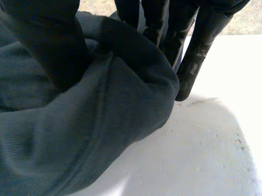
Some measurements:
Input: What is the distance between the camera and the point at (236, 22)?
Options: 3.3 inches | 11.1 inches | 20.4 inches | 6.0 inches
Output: 20.4 inches
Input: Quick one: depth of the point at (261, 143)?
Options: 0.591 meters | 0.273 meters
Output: 0.273 meters
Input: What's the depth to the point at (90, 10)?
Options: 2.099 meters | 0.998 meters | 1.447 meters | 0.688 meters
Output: 0.688 meters
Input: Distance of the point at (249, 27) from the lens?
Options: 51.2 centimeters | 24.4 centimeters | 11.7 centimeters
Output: 51.2 centimeters
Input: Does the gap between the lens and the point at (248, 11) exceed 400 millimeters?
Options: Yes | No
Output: Yes
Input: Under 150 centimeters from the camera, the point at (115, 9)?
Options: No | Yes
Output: Yes
